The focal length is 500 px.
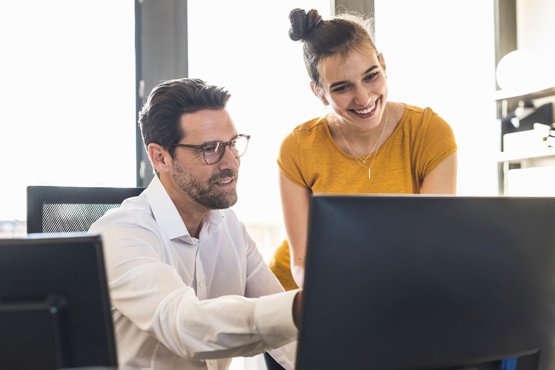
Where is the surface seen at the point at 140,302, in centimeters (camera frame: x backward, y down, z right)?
(-93, 22, -25)

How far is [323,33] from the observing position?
1.57 meters

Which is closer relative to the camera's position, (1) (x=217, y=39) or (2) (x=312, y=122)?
(2) (x=312, y=122)

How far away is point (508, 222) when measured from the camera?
0.73 meters

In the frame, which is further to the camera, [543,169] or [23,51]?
[543,169]

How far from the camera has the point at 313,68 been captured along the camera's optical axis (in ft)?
5.33

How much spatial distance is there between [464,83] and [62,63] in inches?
101

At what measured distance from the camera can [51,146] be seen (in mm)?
2377

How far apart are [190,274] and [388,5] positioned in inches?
100

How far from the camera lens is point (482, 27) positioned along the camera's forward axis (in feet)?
11.5

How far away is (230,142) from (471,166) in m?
2.57

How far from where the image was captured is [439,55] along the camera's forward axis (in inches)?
134

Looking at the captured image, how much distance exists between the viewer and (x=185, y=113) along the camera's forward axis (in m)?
1.44

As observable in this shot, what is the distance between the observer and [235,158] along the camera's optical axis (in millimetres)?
1464

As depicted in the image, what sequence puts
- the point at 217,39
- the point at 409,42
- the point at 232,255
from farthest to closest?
1. the point at 409,42
2. the point at 217,39
3. the point at 232,255

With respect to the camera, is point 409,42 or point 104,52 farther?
point 409,42

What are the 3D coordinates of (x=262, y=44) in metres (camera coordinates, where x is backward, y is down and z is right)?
(-2.90, -0.81, -0.09)

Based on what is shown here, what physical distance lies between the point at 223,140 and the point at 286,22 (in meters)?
1.77

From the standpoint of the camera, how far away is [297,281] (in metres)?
1.59

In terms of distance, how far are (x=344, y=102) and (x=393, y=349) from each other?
1.03 meters

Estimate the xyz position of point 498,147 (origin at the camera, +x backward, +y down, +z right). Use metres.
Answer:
(-3.38, -0.25, 1.48)

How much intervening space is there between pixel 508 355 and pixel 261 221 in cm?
220

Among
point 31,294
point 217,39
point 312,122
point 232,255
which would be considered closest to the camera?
point 31,294
